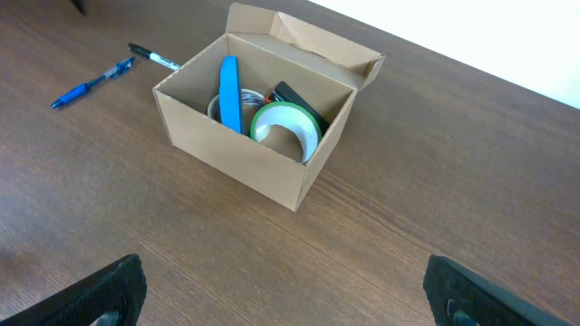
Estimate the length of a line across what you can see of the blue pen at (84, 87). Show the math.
Actual size ≈ 13.4 cm
Opposite edges: (51, 106), (132, 62)
Apparent size = √((132 - 51)² + (106 - 62)²) = 92 px
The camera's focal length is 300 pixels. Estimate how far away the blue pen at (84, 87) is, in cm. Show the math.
Distance from the camera = focal length · actual size / apparent size = 300 · 13.4 / 92 = 43.7 cm
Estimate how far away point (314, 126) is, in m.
0.366
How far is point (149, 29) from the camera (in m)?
0.544
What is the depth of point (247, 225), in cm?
34.9
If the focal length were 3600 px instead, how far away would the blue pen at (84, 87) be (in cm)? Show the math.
Distance from the camera = focal length · actual size / apparent size = 3600 · 13.4 / 92 = 524.3 cm
